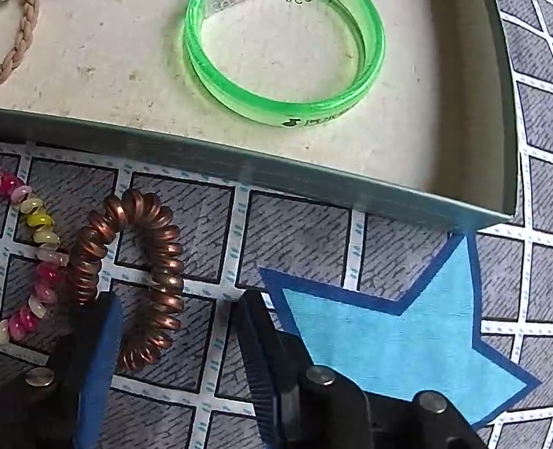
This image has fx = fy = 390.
Give me the depth of the spot at (277, 107). Round it. Write numbers in words.
=> twelve centimetres
What distance is there between the spot at (434, 183) and the spot at (27, 210)? Round it. Write numbers in words.
=> fifteen centimetres
I want to know how far the spot at (460, 394) is from the camera. Round it. Write numbers in words.
=> thirteen centimetres
Can you measure the spot at (383, 86) to the spot at (460, 394)? Round it. Write numbers in words.
=> thirteen centimetres
I need to know if the spot at (174, 239) is closer than 20 centimetres to the camera.
=> yes
